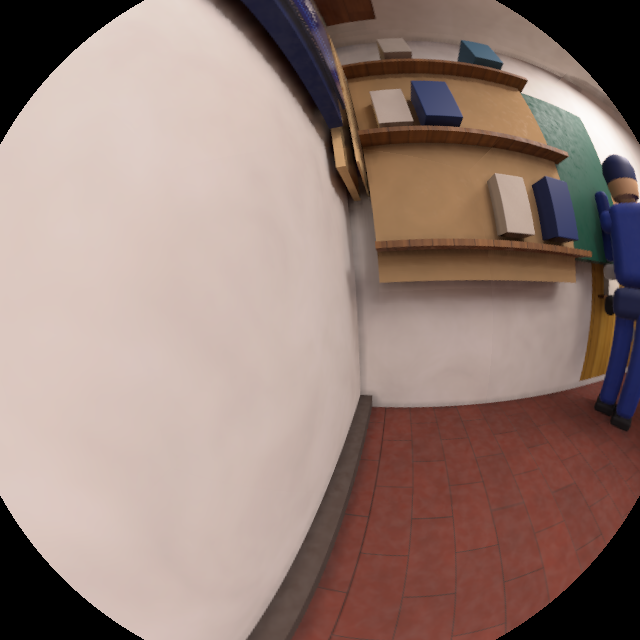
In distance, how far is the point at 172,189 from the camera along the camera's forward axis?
0.17 meters

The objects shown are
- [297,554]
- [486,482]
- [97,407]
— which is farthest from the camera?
[486,482]

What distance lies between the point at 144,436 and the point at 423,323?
1.28 meters

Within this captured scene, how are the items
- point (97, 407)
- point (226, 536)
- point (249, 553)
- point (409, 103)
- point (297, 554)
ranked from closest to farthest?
point (97, 407), point (226, 536), point (249, 553), point (297, 554), point (409, 103)

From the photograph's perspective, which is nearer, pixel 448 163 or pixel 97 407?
pixel 97 407

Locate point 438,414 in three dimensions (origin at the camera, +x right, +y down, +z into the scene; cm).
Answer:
(72.7, 58.0, 112.9)

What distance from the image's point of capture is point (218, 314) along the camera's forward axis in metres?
0.25

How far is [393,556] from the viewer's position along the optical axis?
37.1cm

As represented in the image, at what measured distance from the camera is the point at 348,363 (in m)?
1.00

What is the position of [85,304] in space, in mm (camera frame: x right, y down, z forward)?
(-179, -12, 98)

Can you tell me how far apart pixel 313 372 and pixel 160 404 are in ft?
1.41

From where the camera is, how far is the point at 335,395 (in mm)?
771

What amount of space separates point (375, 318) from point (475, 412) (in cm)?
89.3

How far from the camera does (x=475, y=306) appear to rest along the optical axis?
1049mm

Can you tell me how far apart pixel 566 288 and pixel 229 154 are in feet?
6.07

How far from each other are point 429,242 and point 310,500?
1035 mm

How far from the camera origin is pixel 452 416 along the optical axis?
1.07m

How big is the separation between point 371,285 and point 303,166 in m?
0.82

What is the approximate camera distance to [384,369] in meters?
1.29

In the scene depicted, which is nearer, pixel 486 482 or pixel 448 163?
pixel 486 482

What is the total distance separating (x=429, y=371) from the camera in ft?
3.94

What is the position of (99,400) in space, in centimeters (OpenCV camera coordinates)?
(-17.5, 6.4, 10.3)

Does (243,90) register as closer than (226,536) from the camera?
No
